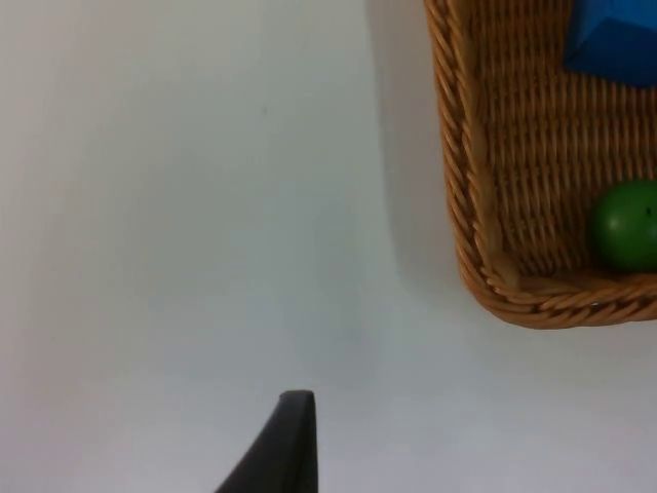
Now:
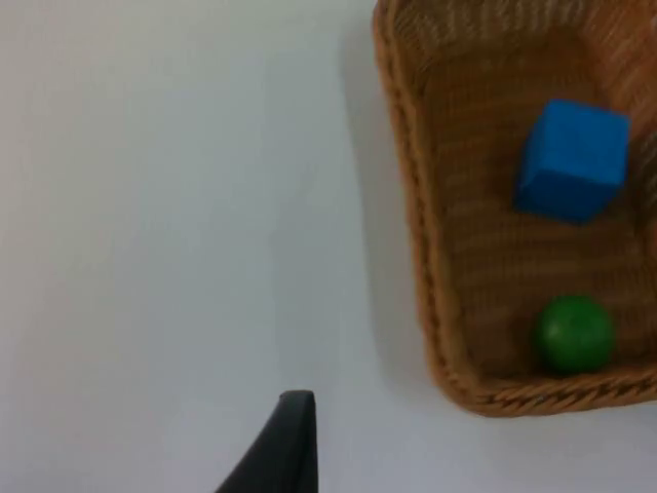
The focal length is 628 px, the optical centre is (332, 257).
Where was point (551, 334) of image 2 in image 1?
[611, 226]
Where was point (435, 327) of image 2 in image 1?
[469, 220]
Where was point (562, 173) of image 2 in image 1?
[633, 17]
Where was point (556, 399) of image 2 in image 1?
[616, 306]
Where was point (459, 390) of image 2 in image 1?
[497, 298]
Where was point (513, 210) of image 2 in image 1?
[564, 67]
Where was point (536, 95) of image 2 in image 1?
out of view
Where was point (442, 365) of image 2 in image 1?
[477, 266]
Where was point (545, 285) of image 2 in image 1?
[599, 161]
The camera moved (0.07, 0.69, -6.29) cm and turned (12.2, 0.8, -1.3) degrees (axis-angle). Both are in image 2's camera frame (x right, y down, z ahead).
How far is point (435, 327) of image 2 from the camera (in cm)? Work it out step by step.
Match in image 1: (469, 220)
Lens distortion: small
With the camera's turn undone = (469, 220) rotated by (-12.2, -0.8, 1.3) degrees = (461, 358)
Shift in y = 358 − 327 = 31 px
Pixels from centre = 358 − 257 = 101 px
Depth = (focal length × move down − pixels from centre × move ahead) / shift = (628 × 0.69 − 101 × (-6.29)) / 31 = (433.32 − (-635.29)) / 31 = 1068.61 / 31 = 34.5 cm
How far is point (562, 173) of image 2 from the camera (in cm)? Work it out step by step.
Match in image 1: (633, 17)
Lens distortion: small
With the camera's turn undone = (633, 17) rotated by (-12.2, -0.8, 1.3) degrees = (610, 168)
Shift in x = 610 − 562 = 48 px
Pixels from centre = 610 − 332 = 278 px
Depth = (focal length × move right − pixels from centre × move ahead) / shift = (628 × 0.07 − 278 × (-6.29)) / 48 = (43.96 − (-1748.62)) / 48 = 1792.58 / 48 = 37.3 cm
